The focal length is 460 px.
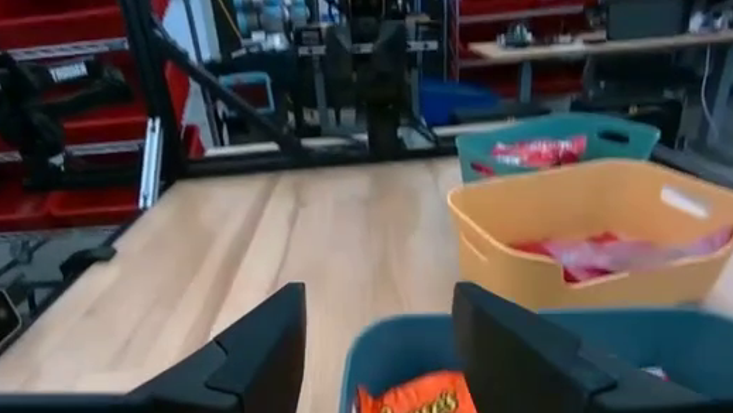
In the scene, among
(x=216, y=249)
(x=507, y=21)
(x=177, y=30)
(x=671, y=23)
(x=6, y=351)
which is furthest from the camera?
(x=507, y=21)

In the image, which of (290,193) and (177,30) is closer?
(290,193)

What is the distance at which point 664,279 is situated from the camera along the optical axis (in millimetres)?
345

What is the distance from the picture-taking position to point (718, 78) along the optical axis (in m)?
3.033

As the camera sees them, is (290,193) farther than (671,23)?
No

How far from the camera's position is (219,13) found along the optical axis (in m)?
3.201

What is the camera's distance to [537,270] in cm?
31.4

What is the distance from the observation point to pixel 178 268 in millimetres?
488

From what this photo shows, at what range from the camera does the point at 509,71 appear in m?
3.481

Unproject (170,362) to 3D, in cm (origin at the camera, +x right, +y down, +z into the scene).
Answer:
(-15.5, 12.3, 34.9)

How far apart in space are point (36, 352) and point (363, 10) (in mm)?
502

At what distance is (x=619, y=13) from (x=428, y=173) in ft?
8.971

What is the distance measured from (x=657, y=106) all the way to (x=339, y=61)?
254.3 centimetres

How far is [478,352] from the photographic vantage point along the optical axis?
9.2 cm

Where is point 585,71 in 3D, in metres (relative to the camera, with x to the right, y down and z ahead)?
(1.409, -0.870, 3.085)

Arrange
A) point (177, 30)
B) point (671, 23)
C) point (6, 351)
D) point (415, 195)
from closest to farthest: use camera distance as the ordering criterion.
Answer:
point (6, 351) < point (415, 195) < point (177, 30) < point (671, 23)

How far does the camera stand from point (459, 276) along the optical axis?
436mm

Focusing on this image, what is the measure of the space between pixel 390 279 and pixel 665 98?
8.896ft

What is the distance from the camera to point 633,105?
8.485 ft

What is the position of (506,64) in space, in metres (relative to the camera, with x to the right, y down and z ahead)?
(1.016, -1.037, 3.466)

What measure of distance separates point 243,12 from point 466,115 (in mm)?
1590

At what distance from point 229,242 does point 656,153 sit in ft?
1.912

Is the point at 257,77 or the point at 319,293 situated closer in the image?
the point at 319,293
